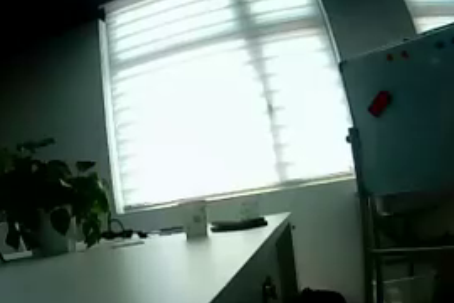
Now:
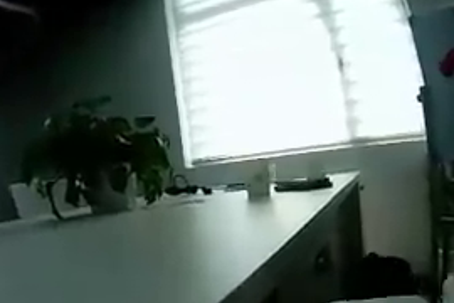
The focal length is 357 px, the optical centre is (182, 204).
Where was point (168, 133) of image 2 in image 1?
[105, 178]
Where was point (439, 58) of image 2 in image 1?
[369, 99]
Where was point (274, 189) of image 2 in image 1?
[211, 229]
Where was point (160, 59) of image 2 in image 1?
[94, 105]
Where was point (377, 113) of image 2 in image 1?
[306, 156]
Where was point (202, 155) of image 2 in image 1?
[133, 201]
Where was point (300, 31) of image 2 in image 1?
[231, 77]
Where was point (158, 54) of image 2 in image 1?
[92, 100]
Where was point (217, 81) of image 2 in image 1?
[149, 127]
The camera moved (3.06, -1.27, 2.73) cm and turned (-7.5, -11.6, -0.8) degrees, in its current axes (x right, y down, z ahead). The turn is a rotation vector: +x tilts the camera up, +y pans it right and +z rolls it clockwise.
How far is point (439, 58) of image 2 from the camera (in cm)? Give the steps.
Match in image 1: (369, 99)
Lens distortion: too large to triangulate
Depth by eye ≈ 100.5 cm
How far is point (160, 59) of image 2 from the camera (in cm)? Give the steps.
Match in image 1: (94, 105)
Lens distortion: too large to triangulate
Depth by eye ≈ 261.9 cm
